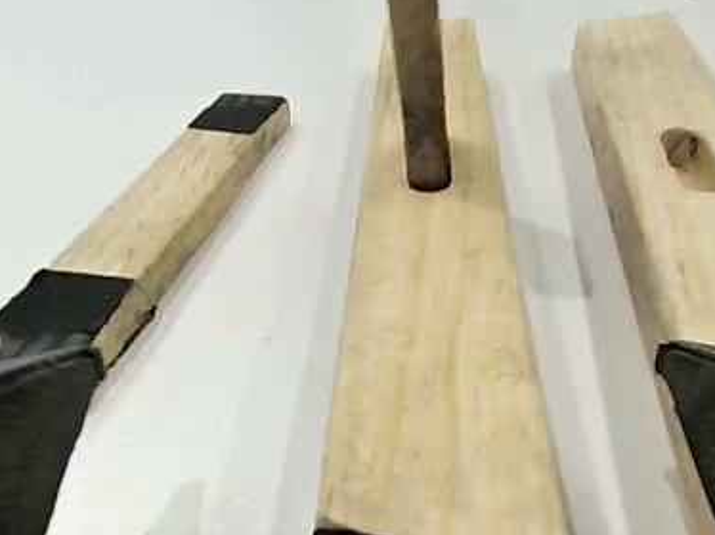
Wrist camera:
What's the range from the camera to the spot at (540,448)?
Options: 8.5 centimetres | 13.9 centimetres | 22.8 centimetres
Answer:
8.5 centimetres
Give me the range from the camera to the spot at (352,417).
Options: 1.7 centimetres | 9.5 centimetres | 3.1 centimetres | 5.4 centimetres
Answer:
9.5 centimetres
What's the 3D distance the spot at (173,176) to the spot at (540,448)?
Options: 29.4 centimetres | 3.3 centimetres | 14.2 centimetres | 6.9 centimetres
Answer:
14.2 centimetres
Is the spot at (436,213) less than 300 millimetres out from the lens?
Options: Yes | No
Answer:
Yes
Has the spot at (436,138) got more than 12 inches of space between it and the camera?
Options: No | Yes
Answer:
No
